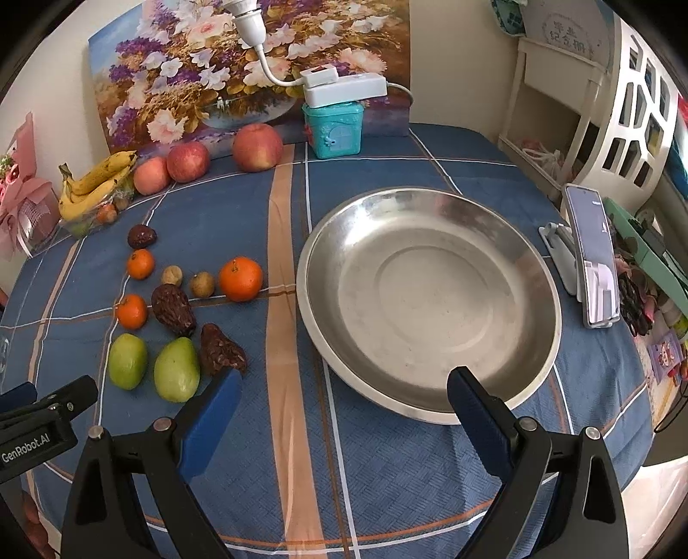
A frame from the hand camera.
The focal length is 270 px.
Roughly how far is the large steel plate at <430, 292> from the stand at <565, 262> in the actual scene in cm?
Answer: Somewhere around 19.8cm.
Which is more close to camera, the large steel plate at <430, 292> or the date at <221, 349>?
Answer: The nearer one is the date.
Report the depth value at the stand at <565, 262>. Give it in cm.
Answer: Around 23.5cm.
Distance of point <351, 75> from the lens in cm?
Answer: Roughly 28.5cm.
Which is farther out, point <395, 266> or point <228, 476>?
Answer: Point <395, 266> is farther.
